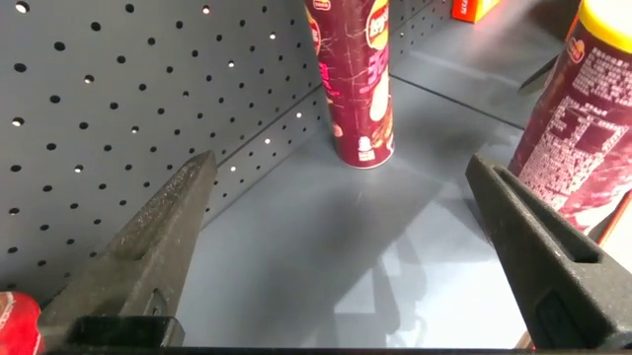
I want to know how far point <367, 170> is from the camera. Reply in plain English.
The camera is separated from point <367, 170> by 35.7 cm.
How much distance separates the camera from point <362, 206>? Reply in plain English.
Measured from the camera, point <362, 206> is 33.0 cm away.
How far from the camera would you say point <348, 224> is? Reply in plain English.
Point <348, 224> lies at roughly 32.0 cm from the camera.
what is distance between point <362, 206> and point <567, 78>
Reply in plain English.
Point <362, 206> and point <567, 78> are 19.6 cm apart.
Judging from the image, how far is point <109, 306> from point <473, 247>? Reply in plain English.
The vector from point <109, 306> to point <473, 247> has a length of 28.5 cm.
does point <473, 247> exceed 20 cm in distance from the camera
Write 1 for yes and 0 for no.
1
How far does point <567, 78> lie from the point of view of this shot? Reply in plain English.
Point <567, 78> is at a depth of 17.2 cm.
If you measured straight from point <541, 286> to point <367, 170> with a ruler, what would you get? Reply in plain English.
The segment joining point <541, 286> and point <367, 170> has a length of 27.5 cm.
